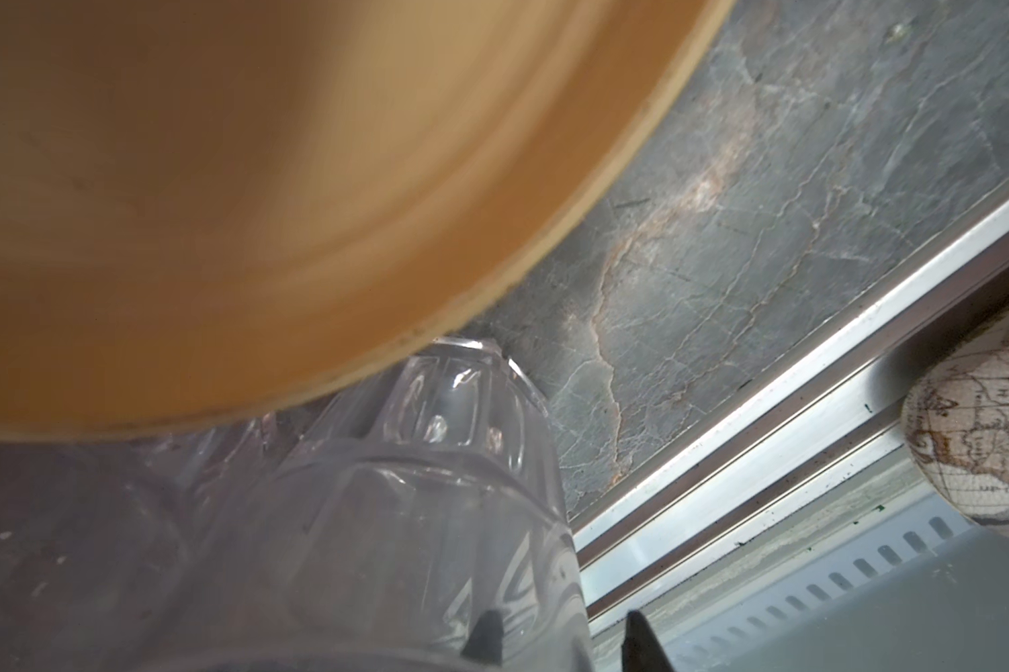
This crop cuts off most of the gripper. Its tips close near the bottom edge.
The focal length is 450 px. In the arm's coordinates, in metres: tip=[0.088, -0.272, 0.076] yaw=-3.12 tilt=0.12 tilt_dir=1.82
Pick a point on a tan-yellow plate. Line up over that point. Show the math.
Tan-yellow plate: pixel (242, 180)
Going straight down, the gripper lands at: (551, 420)
Error right in the picture ≈ -0.051 m
Error up in the picture ≈ 0.079 m
Picture right, in the arm's axes = (cos(yaw), sin(yaw)) = (cos(-3.12), sin(-3.12)) = (-1.000, -0.022)
Picture up, in the arm's axes = (-sin(yaw), cos(yaw)) = (0.022, -1.000)
Move = error right × picture right + error up × picture up = -0.051 × (-1.000, -0.022) + 0.079 × (0.022, -1.000) = (0.053, -0.078) m
New position = tip + move = (0.088, -0.272) + (0.053, -0.078) = (0.141, -0.350) m
Distance to move = √(0.053² + (-0.078)²) = 0.094 m
Lined up before the move (within 0.02 m)? 0.094 ≥ 0.02, so no
